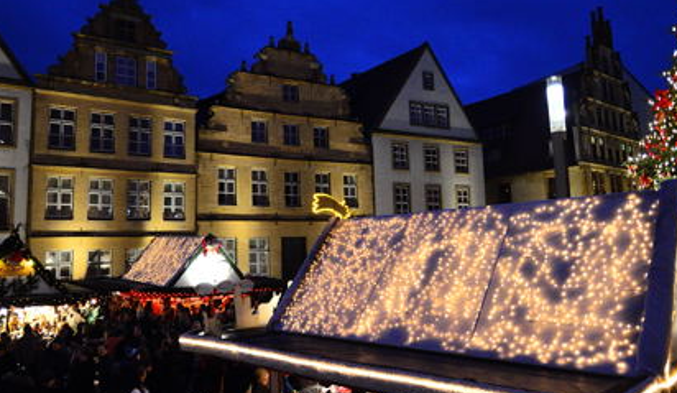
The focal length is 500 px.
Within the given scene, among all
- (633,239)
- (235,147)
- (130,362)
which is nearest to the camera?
(633,239)

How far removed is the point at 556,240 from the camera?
598cm

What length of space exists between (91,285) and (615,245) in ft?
53.3

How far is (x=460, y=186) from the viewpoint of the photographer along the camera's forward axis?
3195 cm

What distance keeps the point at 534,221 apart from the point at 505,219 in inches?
16.3

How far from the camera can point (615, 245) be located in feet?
18.0

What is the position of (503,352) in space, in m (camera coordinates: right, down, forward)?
(1.71, 1.63, 5.29)

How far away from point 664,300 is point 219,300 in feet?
48.4

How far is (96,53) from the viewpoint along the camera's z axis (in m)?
22.4

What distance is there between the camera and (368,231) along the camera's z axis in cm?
835

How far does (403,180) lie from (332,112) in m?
5.83

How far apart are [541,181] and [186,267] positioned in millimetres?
25378

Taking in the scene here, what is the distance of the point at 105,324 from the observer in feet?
51.8

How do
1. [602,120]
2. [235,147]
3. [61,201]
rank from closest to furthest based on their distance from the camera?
1. [61,201]
2. [235,147]
3. [602,120]

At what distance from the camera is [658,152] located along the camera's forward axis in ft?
40.9

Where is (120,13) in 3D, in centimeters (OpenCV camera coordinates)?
(-1011, -842, 2304)

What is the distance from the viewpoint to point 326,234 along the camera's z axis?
8896 millimetres

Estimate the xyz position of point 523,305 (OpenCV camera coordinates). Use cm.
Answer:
(202, 120, 562)

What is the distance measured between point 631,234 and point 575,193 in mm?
28839

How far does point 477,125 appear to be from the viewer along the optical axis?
3955 cm

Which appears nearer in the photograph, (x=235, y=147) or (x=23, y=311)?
(x=23, y=311)

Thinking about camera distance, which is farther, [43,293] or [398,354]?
[43,293]
